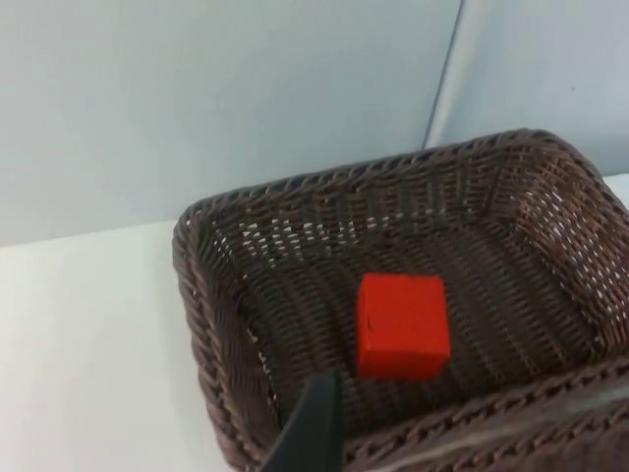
Operator: Find the distance between the spot at (126, 41) and the camera. (in cm)
Robot: 33.8
Operator: Find the distance between the red cube at (402, 327) and the camera. (in cm)
Robot: 34.6
Operator: Find the distance between the spot at (476, 257) and the camera. (in cm)
Robot: 44.1
Operator: Find the distance between the spot at (319, 86) and the camera. (in cm)
Robot: 39.8
